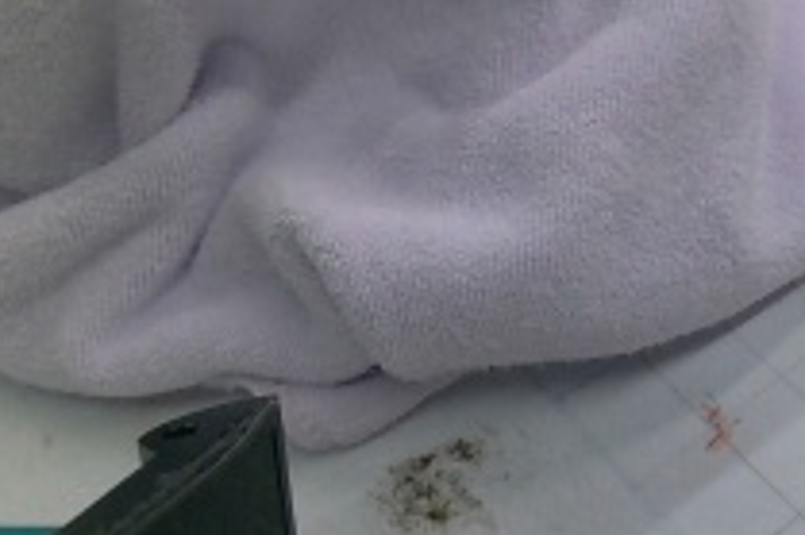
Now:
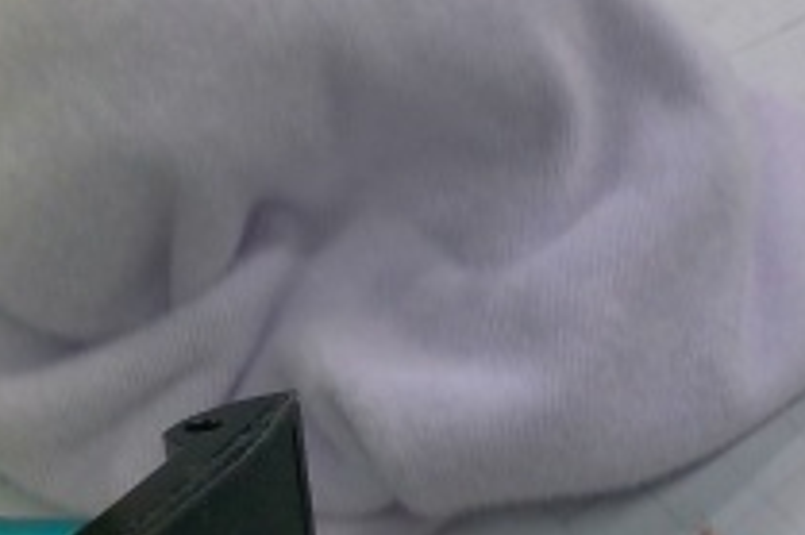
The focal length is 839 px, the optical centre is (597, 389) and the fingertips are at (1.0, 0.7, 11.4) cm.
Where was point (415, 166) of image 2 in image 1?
out of view
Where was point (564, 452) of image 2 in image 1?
[555, 303]
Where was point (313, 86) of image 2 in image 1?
out of view
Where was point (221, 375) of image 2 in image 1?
[178, 228]
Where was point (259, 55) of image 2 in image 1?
out of view
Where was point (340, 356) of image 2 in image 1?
[303, 194]
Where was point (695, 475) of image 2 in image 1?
[702, 351]
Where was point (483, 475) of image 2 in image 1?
[463, 326]
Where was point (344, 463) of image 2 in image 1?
[312, 323]
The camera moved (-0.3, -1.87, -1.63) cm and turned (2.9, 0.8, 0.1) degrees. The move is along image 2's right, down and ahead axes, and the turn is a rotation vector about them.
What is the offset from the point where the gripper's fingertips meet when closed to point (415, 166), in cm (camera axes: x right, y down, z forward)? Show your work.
In image 1: out of view, so can't triangulate
Depth ≈ 16.8 cm
Right of the camera = (x − centre x) × depth ÷ focal length = (415 − 597) × 16.8 ÷ 839 = -3.6 cm
Down from the camera = (y − centre y) × depth ÷ focal length = (166 − 389) × 16.8 ÷ 839 = -4.5 cm
Offset = (right, down, depth) − fingertips = (-3.6, -4.5, 16.8) − (1.0, 0.7, 11.4) = (-4.6, -5.2, 5.4) cm
Between the fingers? no
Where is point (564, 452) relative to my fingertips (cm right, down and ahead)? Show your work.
In image 1: (555, 303)
Lens distortion: small
With the camera's turn undone = (555, 303) rotated by (-2.9, -0.8, -0.1) degrees = (543, 346)
Shift in y = 346 − 452 = -106 px
Pixels from centre = 346 − 389 = -43 px
Depth = (focal length × move down − pixels from centre × move ahead) ÷ shift = (839 × (-1.87) − (-43) × (-1.63)) ÷ (-106) = (-1568.93 − 70.09) ÷ (-106) = -1639.02 ÷ (-106) = 15.5 cm
Right of the camera = (x − centre x) × depth ÷ focal length = (564 − 597) × 15.5 ÷ 839 = -0.6 cm
Down from the camera = (y − centre y) × depth ÷ focal length = (452 − 389) × 15.5 ÷ 839 = 1.2 cm
Offset = (right, down, depth) − fingertips = (-0.6, 1.2, 15.5) − (1.0, 0.7, 11.4) = (-1.6, 0.5, 4.1) cm
Between the fingers? no
